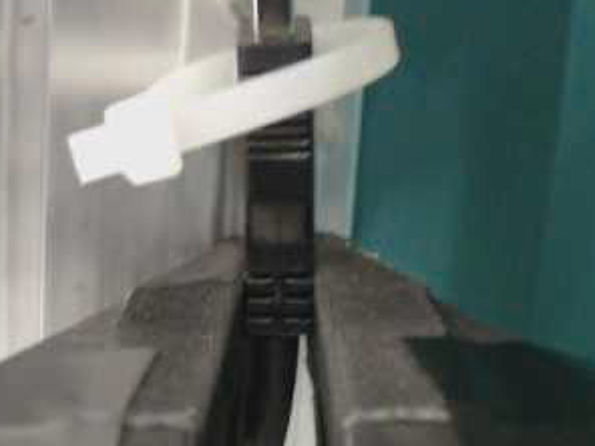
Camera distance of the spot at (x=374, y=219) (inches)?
8.1 inches
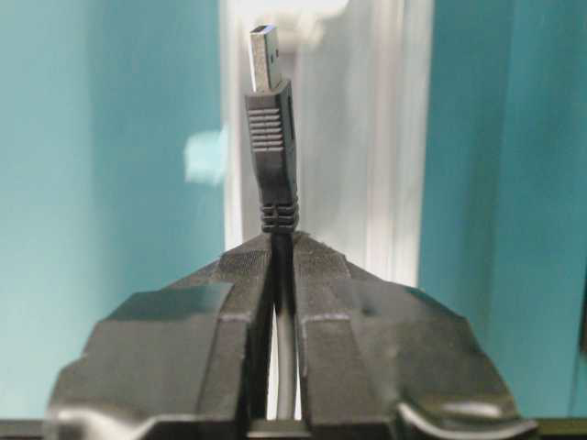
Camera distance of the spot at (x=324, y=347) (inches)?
2.9 inches
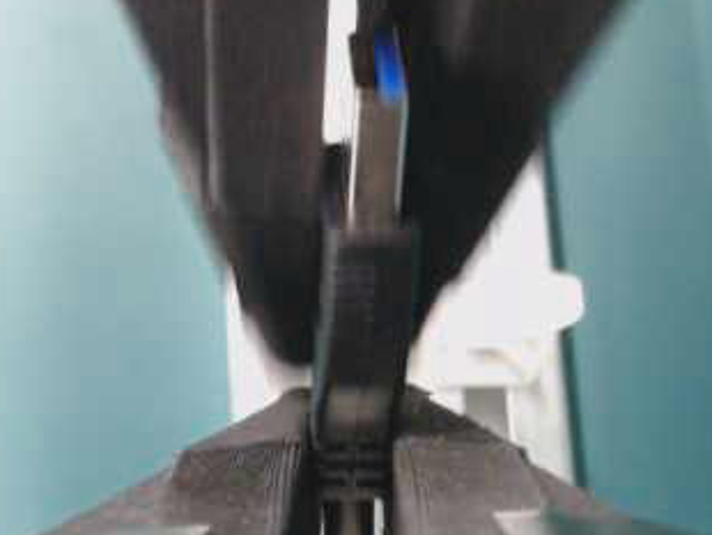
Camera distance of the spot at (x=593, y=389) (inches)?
11.6 inches
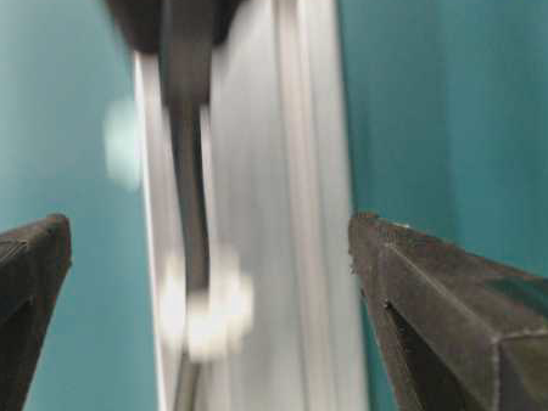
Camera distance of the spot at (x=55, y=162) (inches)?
9.9 inches
